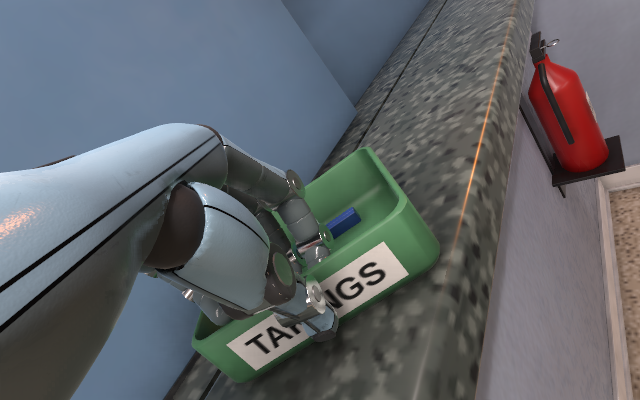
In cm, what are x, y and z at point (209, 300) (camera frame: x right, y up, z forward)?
(-5.7, -5.2, 19.7)

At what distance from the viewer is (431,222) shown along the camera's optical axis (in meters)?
0.222

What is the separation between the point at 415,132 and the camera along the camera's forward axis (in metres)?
0.336

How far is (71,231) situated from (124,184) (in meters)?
0.022

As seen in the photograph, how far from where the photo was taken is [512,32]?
0.391 m

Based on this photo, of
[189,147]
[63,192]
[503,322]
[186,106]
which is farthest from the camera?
[503,322]

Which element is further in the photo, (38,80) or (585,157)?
(585,157)

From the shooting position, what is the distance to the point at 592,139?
0.882 meters

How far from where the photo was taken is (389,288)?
19.1 cm

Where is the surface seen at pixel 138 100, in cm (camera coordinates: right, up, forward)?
(-13.4, 7.4, 28.1)

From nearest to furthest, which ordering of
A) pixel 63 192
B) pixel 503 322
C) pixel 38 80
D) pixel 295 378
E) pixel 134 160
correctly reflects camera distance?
pixel 63 192 → pixel 134 160 → pixel 295 378 → pixel 38 80 → pixel 503 322

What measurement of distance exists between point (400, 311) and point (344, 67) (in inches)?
16.79

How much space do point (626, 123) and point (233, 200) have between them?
5.319 ft

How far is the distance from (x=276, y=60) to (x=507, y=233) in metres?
0.506

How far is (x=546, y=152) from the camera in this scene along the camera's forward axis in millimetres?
980

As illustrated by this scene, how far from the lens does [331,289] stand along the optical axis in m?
0.188

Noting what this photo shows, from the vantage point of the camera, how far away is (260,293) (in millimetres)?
130

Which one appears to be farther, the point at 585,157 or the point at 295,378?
the point at 585,157

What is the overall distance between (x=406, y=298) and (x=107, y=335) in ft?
0.476

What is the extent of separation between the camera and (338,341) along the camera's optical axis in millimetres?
195

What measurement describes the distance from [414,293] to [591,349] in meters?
0.945

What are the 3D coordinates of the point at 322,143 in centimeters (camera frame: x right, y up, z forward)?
(0.3, 6.2, 41.7)

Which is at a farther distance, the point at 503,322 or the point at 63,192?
the point at 503,322
